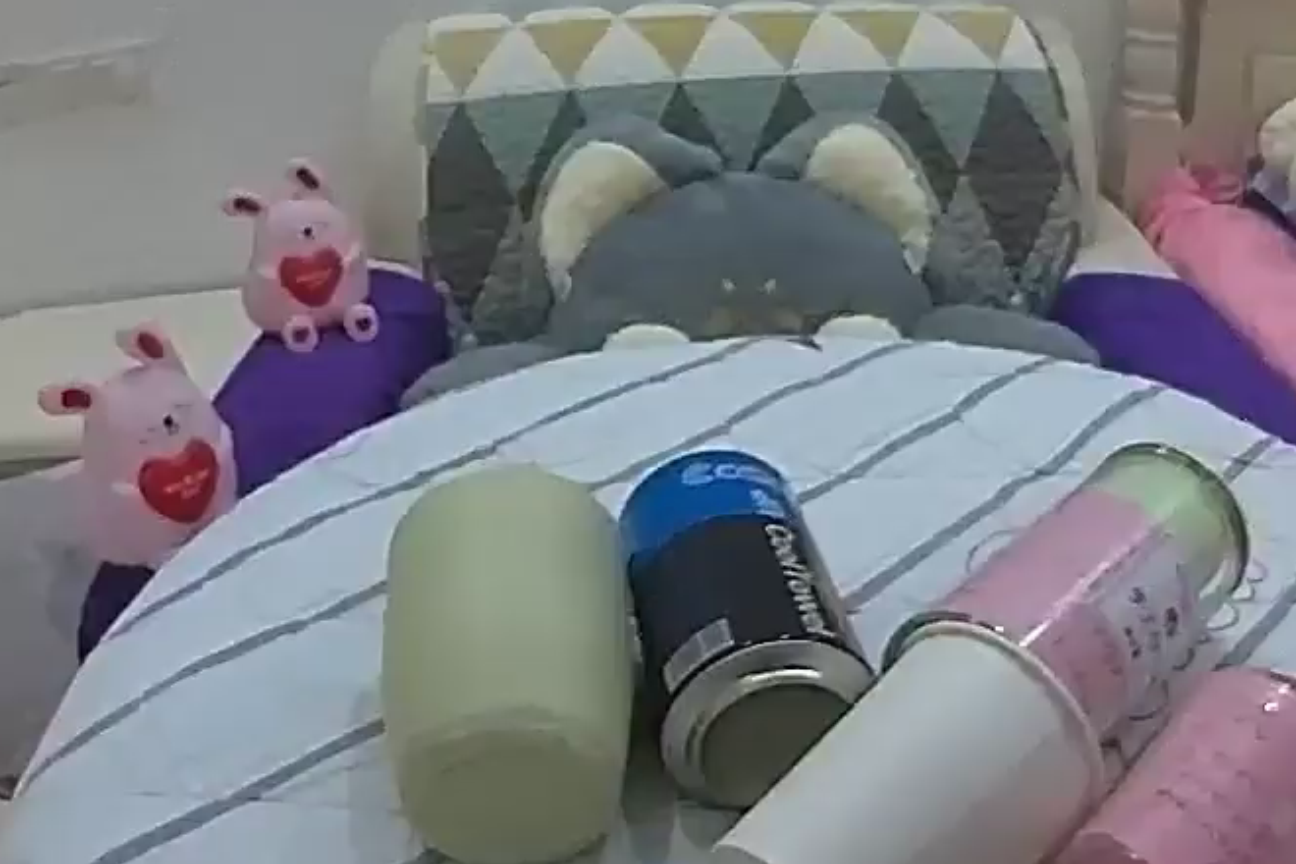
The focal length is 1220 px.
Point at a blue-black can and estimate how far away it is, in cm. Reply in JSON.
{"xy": [741, 635], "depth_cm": 32.7}
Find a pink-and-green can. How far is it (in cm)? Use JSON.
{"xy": [1104, 586], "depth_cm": 32.7}
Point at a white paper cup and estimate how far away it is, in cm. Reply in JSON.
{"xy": [898, 831], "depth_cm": 27.1}
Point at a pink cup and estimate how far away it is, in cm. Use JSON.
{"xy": [1212, 811], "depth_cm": 25.6}
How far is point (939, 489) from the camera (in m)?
0.491
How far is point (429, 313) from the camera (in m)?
1.136
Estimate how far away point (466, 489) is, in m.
0.368
